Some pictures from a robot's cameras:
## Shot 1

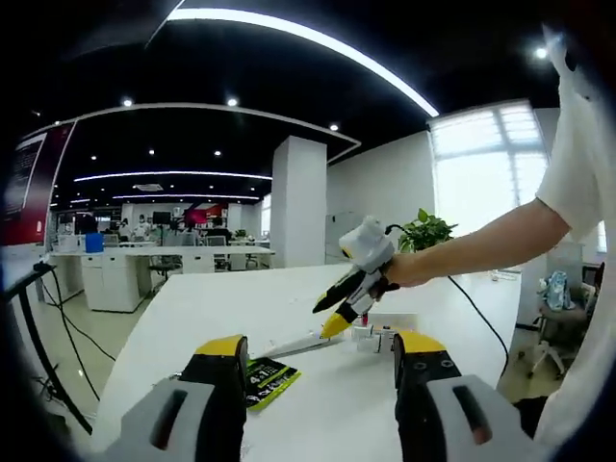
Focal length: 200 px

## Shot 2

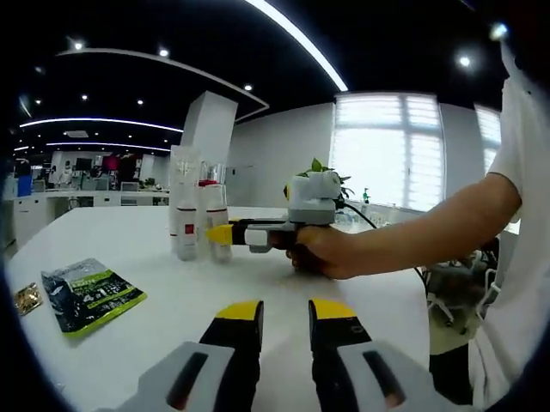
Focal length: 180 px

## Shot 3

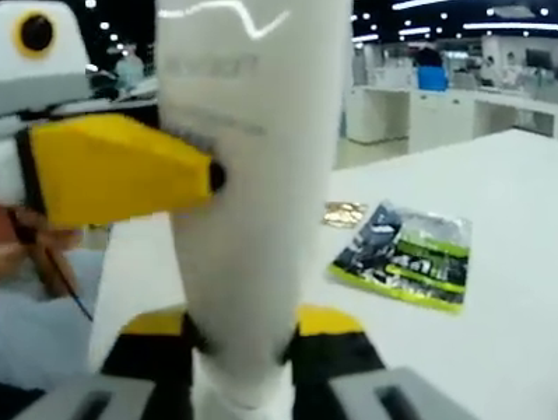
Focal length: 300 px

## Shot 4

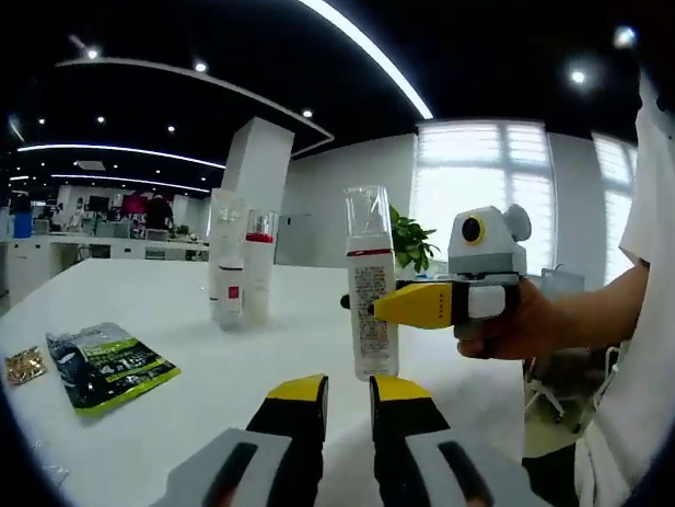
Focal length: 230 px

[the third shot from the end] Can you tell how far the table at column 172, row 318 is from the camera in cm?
12.0

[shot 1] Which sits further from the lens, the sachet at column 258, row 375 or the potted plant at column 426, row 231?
potted plant

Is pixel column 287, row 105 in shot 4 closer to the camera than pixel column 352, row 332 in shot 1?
Nope.

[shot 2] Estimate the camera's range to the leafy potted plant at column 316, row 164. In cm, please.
113.7

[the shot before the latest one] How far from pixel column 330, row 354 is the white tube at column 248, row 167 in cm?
6.5

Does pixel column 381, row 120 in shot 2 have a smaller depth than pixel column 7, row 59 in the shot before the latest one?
Nope.

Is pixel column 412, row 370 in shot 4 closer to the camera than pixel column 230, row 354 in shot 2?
Nope.

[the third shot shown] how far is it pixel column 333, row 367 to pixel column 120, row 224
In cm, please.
35.4

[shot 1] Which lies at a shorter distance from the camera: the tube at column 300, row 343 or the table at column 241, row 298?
tube

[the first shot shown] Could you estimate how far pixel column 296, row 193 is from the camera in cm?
297.3

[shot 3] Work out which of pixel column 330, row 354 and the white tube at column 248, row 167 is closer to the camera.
white tube at column 248, row 167

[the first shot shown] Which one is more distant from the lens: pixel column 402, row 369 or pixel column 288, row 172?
pixel column 288, row 172

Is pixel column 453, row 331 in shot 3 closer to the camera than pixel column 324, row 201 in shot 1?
Yep.

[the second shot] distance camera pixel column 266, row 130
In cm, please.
317.7

